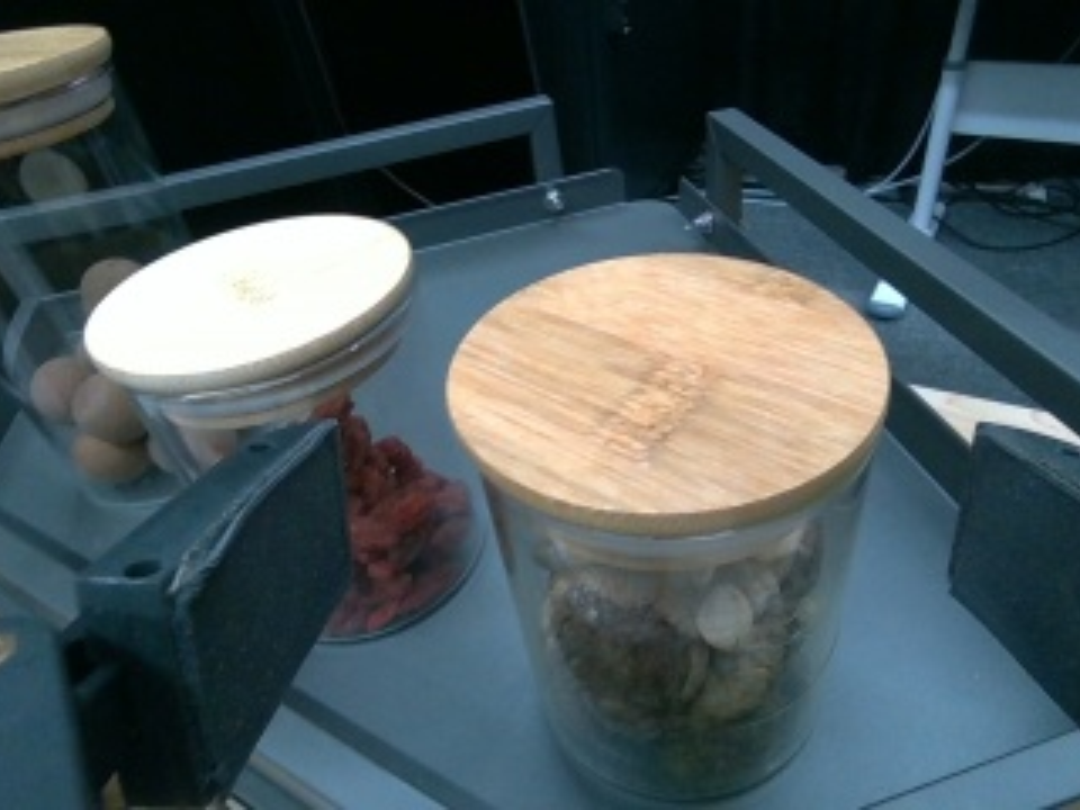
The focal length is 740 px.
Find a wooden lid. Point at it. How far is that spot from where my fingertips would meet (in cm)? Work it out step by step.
Where the fingertips would meet: at (643, 447), depth ≈ 11.2 cm
Wooden lid: at (669, 383), depth ≈ 11.0 cm
Ahead = object depth - fingertip depth = 11.0 - 11.2 = -0.2 cm
Right of the fingertips ≈ 0.4 cm
Down from the fingertips ≈ -1.0 cm
Distance = sqrt(ahead^2 + right^2 + down^2) = sqrt((-0.2)^2 + 0.4^2 + (-1.0)^2) = 1.1 cm
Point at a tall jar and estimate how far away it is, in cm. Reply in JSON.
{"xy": [8, 136], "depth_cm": 16.6}
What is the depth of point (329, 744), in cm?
14.3
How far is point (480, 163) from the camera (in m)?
1.649
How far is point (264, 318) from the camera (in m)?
0.142
